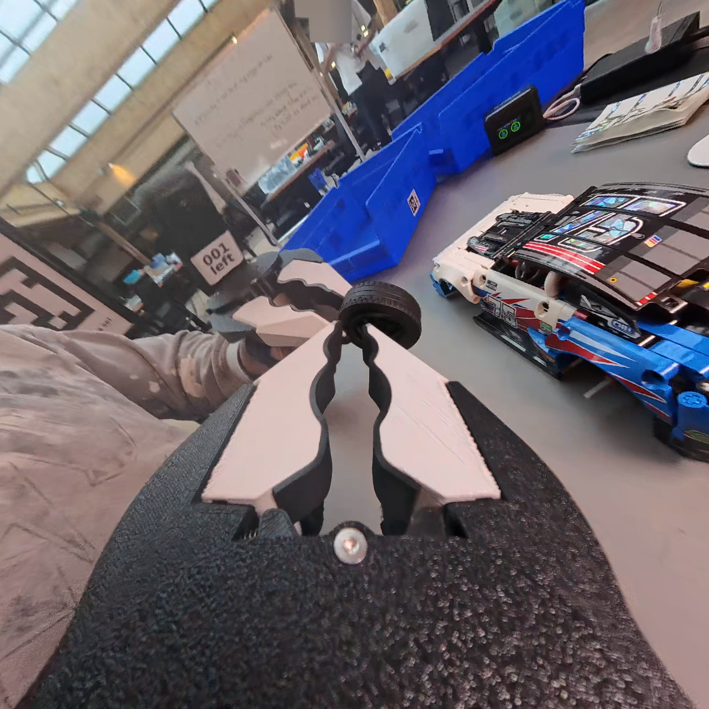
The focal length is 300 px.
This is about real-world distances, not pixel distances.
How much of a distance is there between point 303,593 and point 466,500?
0.037 m

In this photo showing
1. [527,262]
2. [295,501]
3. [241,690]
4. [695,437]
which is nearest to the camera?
[241,690]

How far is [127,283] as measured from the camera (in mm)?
3634

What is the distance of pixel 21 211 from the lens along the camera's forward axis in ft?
15.004

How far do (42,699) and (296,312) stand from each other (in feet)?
0.509

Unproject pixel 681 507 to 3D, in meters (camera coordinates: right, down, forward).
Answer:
(0.145, 0.068, 0.132)

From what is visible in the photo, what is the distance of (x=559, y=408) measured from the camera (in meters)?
0.189

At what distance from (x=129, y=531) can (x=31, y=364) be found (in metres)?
0.342

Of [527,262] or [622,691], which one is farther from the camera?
[527,262]

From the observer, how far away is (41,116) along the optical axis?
150.32 inches

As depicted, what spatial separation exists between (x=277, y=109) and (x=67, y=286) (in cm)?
205.9

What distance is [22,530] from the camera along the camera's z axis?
0.180 m

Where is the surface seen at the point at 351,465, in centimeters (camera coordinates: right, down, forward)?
(-0.3, 9.6, 25.9)

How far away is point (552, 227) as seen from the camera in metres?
0.196

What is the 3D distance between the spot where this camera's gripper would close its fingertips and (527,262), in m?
0.126

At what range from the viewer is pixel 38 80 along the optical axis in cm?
368.3

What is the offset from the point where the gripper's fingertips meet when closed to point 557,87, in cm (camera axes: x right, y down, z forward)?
(35.1, -44.6, 36.1)

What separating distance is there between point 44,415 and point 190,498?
10.75 inches

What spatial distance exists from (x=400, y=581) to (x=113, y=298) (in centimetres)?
86.6

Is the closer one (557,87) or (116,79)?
(557,87)

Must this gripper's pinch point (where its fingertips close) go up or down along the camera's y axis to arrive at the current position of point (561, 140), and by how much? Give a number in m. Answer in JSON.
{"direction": "up", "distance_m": 0.277}

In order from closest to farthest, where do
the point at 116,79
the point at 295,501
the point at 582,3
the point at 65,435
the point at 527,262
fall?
the point at 295,501
the point at 527,262
the point at 65,435
the point at 582,3
the point at 116,79

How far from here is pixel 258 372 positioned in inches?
11.87

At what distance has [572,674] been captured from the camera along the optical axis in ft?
0.128

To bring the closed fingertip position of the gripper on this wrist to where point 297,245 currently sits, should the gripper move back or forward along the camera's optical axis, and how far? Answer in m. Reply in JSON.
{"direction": "forward", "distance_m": 0.403}

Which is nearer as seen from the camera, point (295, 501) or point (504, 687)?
point (504, 687)

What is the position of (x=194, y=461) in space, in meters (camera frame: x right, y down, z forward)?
(-0.038, 0.025, 0.070)
